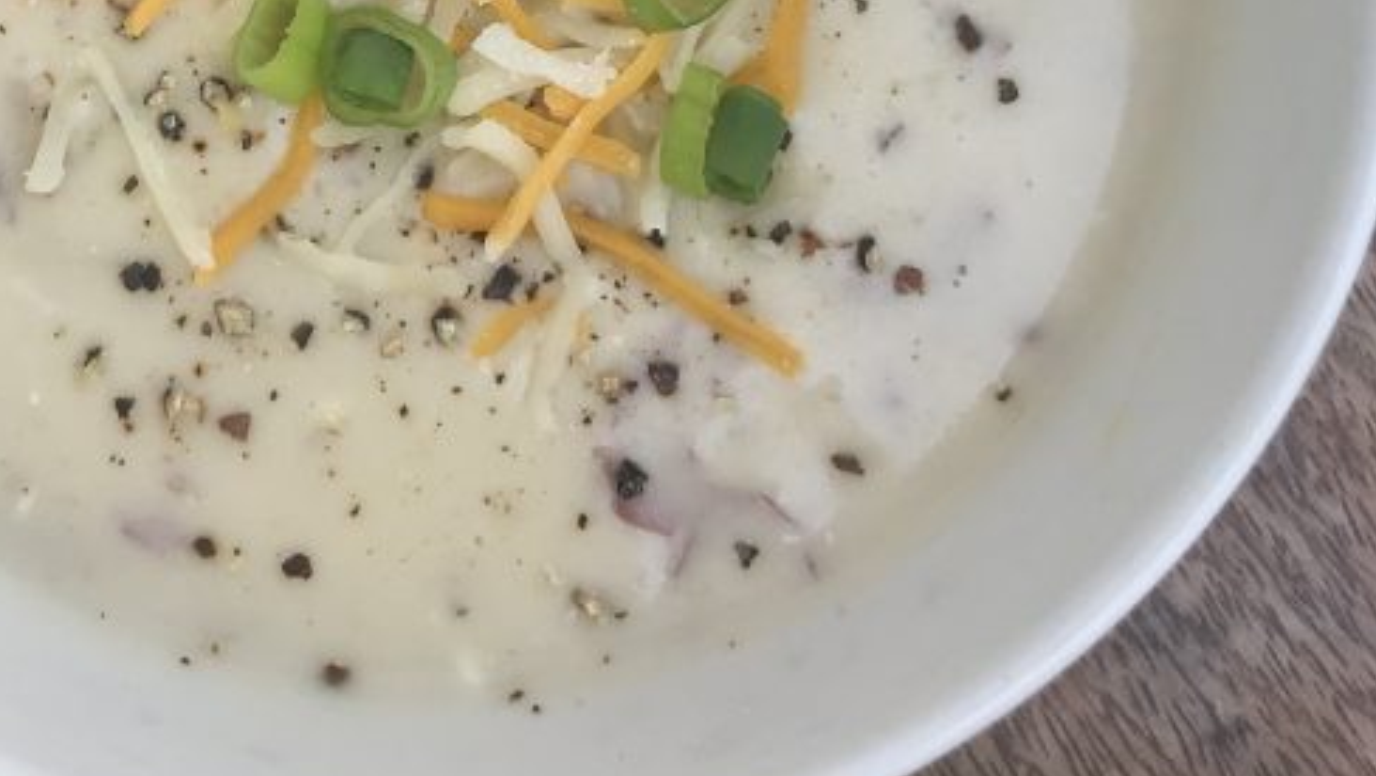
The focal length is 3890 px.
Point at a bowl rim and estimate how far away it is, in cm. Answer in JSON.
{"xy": [982, 670], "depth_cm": 29.6}
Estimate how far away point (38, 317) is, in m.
0.317
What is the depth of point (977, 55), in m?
0.315
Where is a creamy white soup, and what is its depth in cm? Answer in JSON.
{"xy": [570, 7], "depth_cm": 30.8}
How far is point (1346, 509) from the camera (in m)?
0.357
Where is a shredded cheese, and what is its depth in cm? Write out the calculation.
Location: (686, 292)
Opposite edges: (573, 215), (799, 368)
Apparent span = sqrt((799 - 573)^2 + (368 - 215)^2) = 273 px
True span ≈ 2.2 cm
Distance from the camera = focal length * true span / apparent span = 3890 * 2.2 / 273 = 31.3 cm
